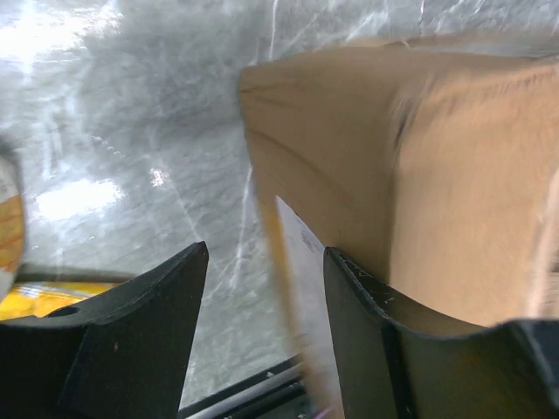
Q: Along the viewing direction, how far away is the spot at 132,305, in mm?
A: 81 mm
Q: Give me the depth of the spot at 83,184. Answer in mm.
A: 219 mm
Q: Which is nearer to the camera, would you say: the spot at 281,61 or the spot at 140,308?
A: The spot at 140,308
